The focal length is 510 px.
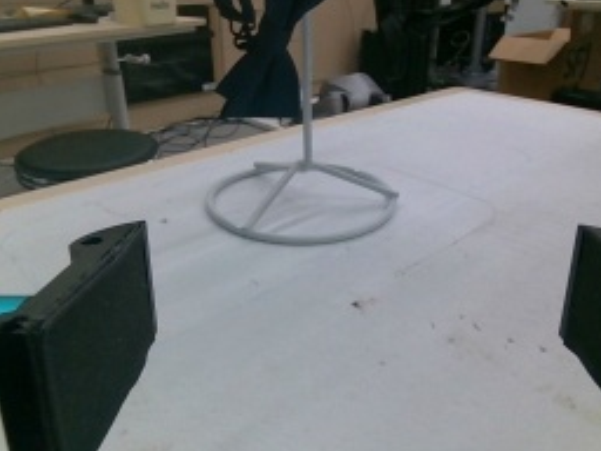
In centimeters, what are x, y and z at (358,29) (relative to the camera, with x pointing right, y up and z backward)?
(37.9, 128.8, -333.7)

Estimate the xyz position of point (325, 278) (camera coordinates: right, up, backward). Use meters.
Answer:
(0.014, -0.029, -0.284)

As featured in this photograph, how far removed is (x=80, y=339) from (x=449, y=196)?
1.144 feet

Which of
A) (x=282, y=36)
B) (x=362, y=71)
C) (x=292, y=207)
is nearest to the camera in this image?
(x=282, y=36)

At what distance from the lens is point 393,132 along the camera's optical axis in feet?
1.73

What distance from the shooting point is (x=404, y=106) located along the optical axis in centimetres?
63.0

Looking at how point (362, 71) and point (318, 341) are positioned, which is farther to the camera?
point (362, 71)

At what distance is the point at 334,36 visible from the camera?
321.2cm

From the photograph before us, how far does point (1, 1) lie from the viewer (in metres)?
2.07

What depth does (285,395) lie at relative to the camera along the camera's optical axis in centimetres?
20.6

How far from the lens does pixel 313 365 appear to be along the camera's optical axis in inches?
8.73

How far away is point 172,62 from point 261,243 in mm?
2596

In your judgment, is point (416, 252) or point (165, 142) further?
point (165, 142)

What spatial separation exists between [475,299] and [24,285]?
9.55 inches

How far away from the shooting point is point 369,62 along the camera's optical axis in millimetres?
3215

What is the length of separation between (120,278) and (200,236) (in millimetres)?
250

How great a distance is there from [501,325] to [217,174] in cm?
26.1

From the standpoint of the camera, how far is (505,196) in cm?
38.5

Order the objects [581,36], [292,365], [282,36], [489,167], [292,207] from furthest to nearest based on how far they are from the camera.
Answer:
[581,36] > [489,167] > [292,207] > [282,36] > [292,365]

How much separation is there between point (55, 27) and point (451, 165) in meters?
1.36

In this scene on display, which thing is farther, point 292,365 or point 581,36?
point 581,36

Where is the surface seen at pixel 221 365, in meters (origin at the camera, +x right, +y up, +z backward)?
(-0.034, -0.061, -0.222)

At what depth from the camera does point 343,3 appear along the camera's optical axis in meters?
3.19
